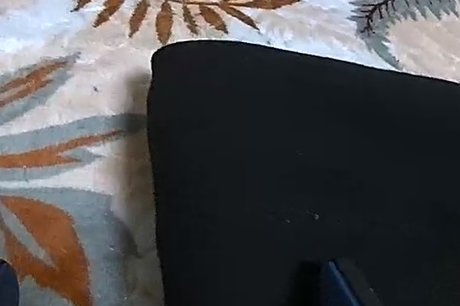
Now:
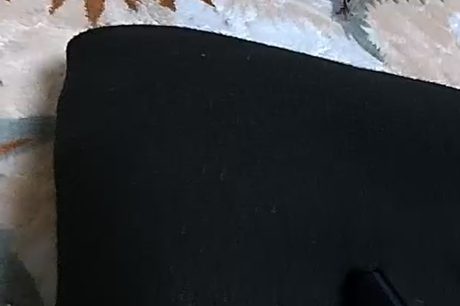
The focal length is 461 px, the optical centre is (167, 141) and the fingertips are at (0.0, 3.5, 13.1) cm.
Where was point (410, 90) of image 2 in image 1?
[411, 83]
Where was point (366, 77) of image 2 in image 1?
[378, 74]
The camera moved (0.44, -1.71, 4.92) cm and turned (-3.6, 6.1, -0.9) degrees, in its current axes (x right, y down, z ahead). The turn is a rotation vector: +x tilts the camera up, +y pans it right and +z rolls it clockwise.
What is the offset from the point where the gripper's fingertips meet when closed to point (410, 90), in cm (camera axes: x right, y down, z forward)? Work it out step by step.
Same point in image 1: (411, 83)
Lens distortion: too large to triangulate
Estimated depth ≈ 13.6 cm
Right of the camera ≈ 8.0 cm
Down from the camera ≈ -1.7 cm
Offset = (right, down, depth) - fingertips = (8.0, -1.7, 13.6) - (0.0, 3.5, 13.1) = (8.0, -5.2, 0.5) cm
If I closed now, would that point be between the fingertips? no
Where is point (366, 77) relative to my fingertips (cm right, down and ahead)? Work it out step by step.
Same point in image 1: (378, 74)
Lens distortion: too large to triangulate
Estimated depth ≈ 13.6 cm
Right of the camera ≈ 6.3 cm
Down from the camera ≈ -2.0 cm
Offset = (right, down, depth) - fingertips = (6.3, -2.0, 13.6) - (0.0, 3.5, 13.1) = (6.3, -5.5, 0.5) cm
If I closed now, would that point be between the fingertips? no
